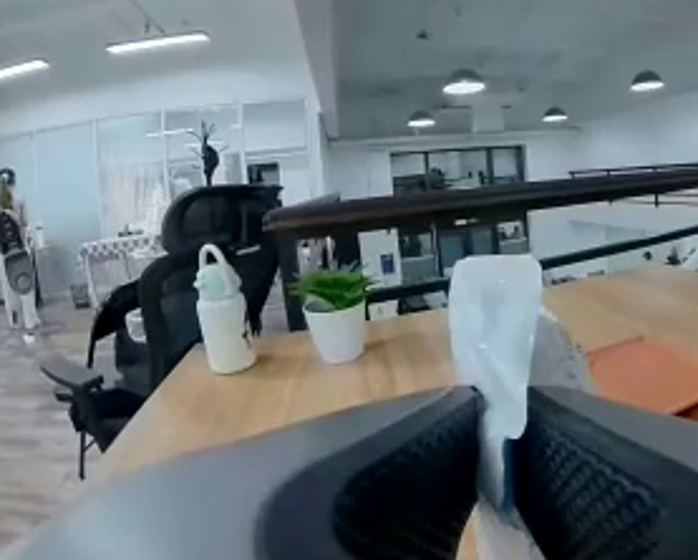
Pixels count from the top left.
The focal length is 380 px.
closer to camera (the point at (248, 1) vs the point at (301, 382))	The point at (301, 382).
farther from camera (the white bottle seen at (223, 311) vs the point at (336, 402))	The white bottle seen at (223, 311).
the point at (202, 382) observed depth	28.5 inches.
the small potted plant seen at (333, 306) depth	27.6 inches.
